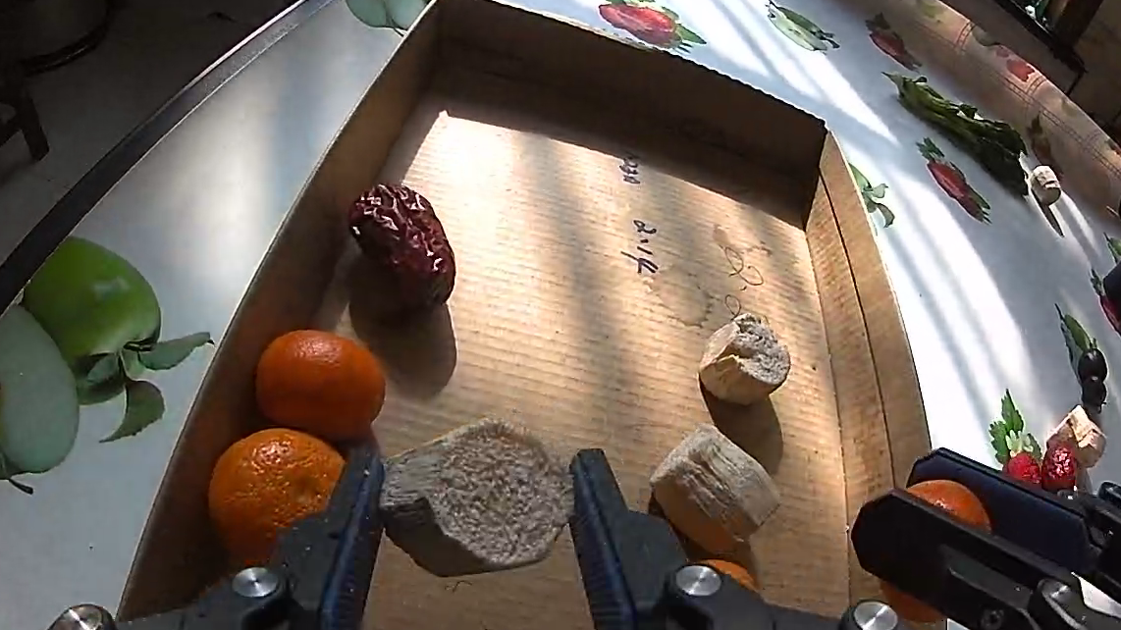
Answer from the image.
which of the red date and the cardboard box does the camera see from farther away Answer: the cardboard box
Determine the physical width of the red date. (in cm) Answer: about 2.4 cm
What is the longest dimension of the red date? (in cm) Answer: about 4.3 cm
